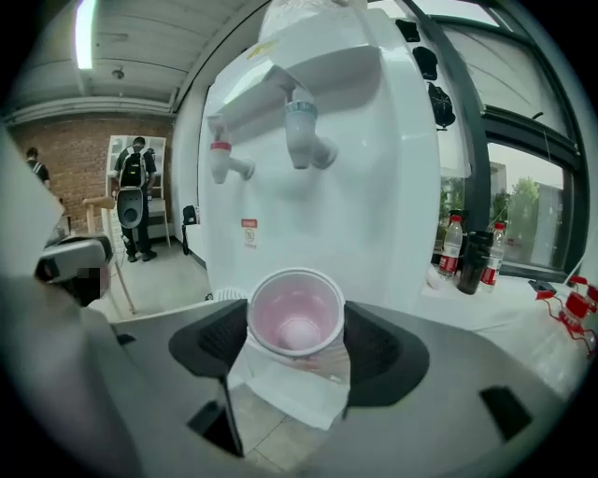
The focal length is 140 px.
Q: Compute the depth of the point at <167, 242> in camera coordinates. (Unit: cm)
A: 178.4 cm
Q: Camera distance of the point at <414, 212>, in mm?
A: 84 mm
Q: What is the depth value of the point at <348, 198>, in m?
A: 0.120 m
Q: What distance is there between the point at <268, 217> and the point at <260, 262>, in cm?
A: 6.6 cm
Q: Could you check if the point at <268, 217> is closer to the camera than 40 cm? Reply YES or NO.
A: YES
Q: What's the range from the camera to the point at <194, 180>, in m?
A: 1.631 m
